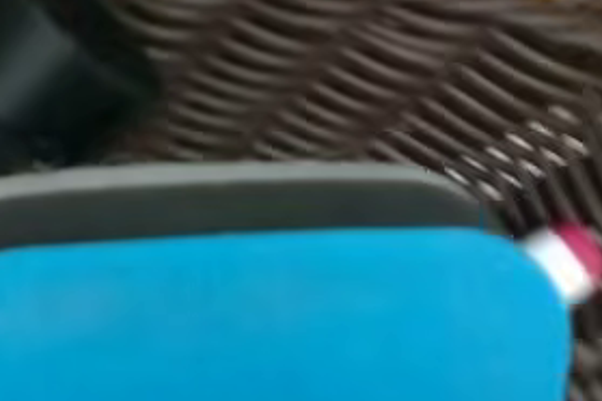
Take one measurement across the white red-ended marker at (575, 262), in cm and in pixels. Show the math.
Real span: about 1.6 cm
Edges: (548, 227), (597, 290)
Span in the image = sqrt((597 - 548)^2 + (290 - 227)^2) = 80 px
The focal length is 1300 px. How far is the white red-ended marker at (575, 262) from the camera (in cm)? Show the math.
Distance from the camera = focal length * real span / span in the image = 1300 * 1.6 / 80 = 26.0 cm
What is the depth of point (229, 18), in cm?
22.9
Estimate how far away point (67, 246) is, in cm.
9.5
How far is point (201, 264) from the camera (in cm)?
9.6
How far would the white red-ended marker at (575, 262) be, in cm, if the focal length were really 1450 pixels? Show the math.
Distance from the camera = focal length * real span / span in the image = 1450 * 1.6 / 80 = 29.0 cm
